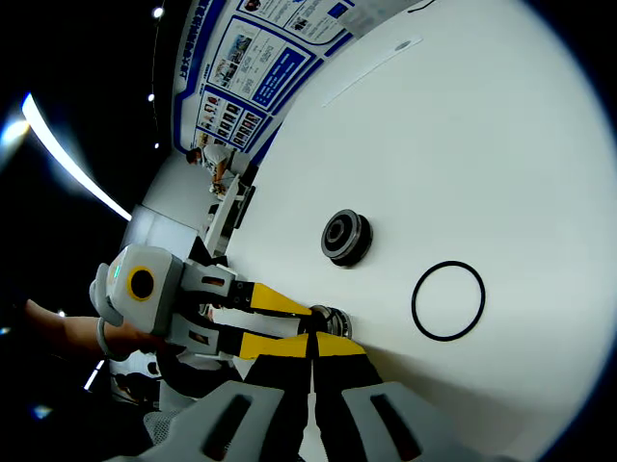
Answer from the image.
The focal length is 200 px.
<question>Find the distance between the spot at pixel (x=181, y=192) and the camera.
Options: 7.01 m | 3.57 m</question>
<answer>3.57 m</answer>
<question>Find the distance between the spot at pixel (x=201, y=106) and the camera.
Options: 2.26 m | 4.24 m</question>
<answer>2.26 m</answer>
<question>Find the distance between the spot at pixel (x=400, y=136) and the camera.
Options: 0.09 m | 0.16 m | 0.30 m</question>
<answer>0.16 m</answer>
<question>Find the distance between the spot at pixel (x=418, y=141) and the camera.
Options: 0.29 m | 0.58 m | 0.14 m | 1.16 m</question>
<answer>0.14 m</answer>
